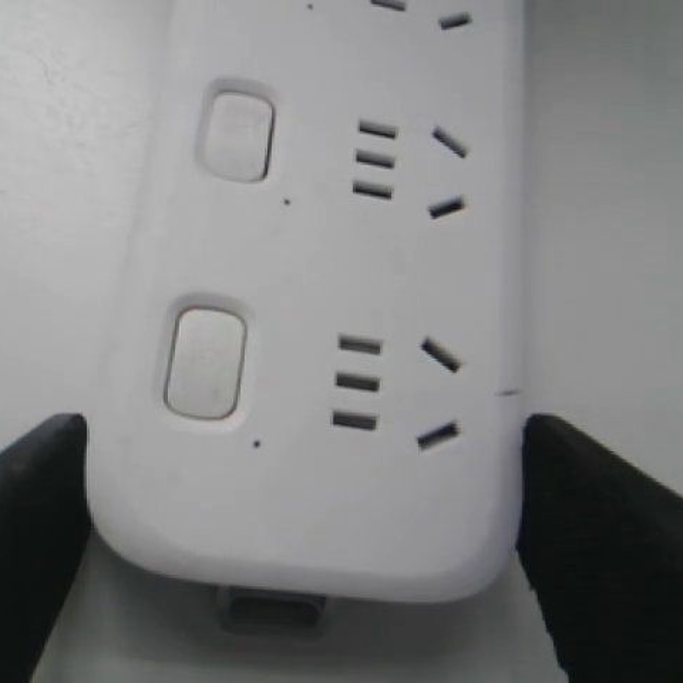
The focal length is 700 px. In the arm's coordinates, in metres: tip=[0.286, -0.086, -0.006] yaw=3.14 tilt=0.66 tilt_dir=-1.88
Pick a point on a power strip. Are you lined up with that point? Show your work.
Power strip: pixel (303, 285)
Going straight down, the gripper lands at: (310, 496)
Gap right in the picture: about -0.003 m
Gap up in the picture: about 0.034 m
Picture right, in the arm's axes = (cos(yaw), sin(yaw)) = (cos(3.14), sin(3.14)) = (-1.000, 0.002)
Picture up, in the arm's axes = (-sin(yaw), cos(yaw)) = (-0.002, -1.000)
Move = gap right * picture right + gap up * picture up = -0.003 * (-1.000, 0.002) + 0.034 * (-0.002, -1.000) = (0.003, -0.034) m
New position = tip + move = (0.286, -0.086) + (0.003, -0.034) = (0.289, -0.120) m
Length of the move = sqrt(0.003^2 + (-0.034)^2) = 0.034 m
Lined up (within 0.02 m)? 0.034 >= 0.02, so no
